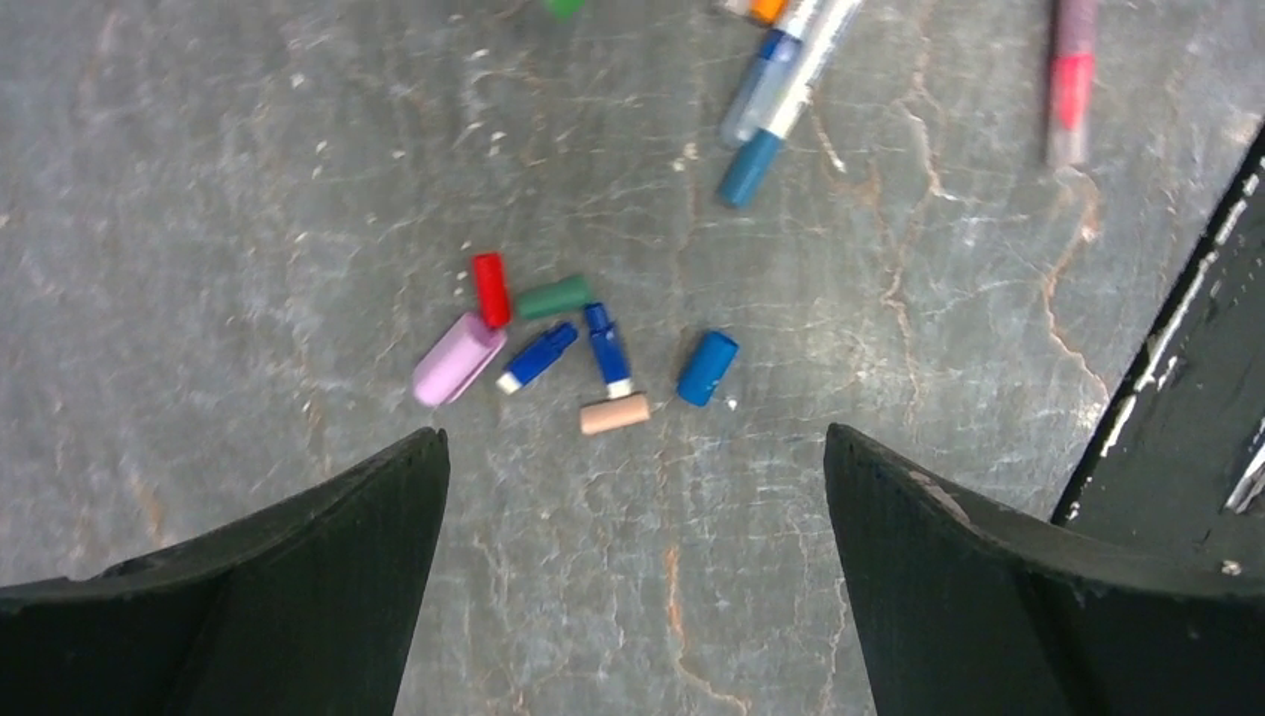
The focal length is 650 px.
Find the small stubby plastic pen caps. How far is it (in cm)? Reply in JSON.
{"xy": [604, 340], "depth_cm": 27.4}
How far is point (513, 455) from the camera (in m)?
0.306
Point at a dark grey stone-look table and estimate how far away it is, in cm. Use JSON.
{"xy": [224, 179], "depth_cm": 27.4}
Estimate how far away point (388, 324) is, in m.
0.290
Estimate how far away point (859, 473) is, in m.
0.124
